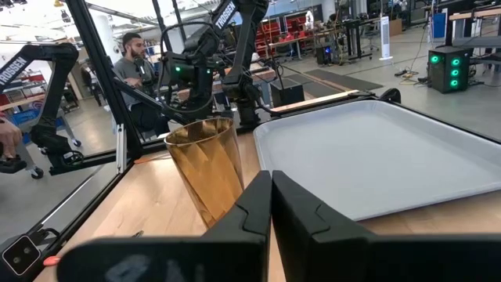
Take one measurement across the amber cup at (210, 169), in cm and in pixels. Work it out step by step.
True span ≈ 7.2 cm
Edge pixels: (184, 182), (239, 156)
Apparent span = √((239 − 184)² + (182 − 156)²) = 61 px
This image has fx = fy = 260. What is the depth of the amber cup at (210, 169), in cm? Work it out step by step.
Distance = focal length × true span ÷ apparent span = 260 × 7.2 ÷ 61 = 30.7 cm
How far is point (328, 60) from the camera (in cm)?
526.5
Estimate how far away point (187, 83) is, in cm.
60.8
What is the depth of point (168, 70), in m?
0.576
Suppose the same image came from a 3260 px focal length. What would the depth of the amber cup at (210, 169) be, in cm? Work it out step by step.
Distance = focal length × true span ÷ apparent span = 3260 × 7.2 ÷ 61 = 384.8 cm
